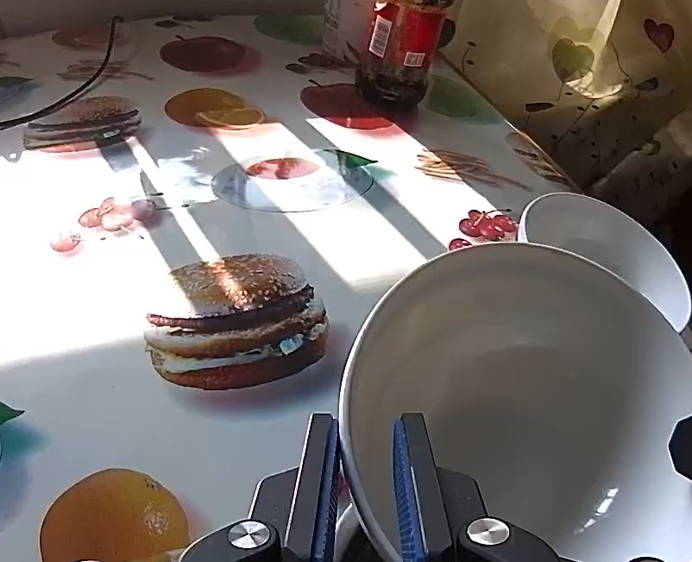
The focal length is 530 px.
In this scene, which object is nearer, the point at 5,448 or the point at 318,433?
the point at 318,433

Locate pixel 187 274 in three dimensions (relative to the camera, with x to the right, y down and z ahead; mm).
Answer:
(-87, -4, 281)

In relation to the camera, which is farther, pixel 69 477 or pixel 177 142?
pixel 177 142

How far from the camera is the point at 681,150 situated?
543 mm

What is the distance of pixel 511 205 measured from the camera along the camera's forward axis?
38.5 centimetres

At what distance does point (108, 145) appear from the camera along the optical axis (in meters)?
0.343

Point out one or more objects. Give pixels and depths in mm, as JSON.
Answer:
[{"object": "fruit-print table", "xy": [62, 321], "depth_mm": 243}, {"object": "red-lidded jar", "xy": [408, 28], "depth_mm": 395}, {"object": "smaller white bowl", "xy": [609, 243], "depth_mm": 301}]

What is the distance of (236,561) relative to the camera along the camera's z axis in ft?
0.235

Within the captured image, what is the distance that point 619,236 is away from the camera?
0.982 feet

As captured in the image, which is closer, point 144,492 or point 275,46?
point 144,492

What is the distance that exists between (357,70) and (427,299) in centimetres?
36.0

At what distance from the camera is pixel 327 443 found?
0.356ft

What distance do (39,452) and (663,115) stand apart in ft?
2.377

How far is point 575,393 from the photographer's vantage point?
0.511ft

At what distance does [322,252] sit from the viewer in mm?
312

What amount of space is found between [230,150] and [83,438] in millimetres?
228

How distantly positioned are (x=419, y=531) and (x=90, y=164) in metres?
0.332

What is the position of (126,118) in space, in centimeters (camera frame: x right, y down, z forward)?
(-17.0, -12.6, 37.2)
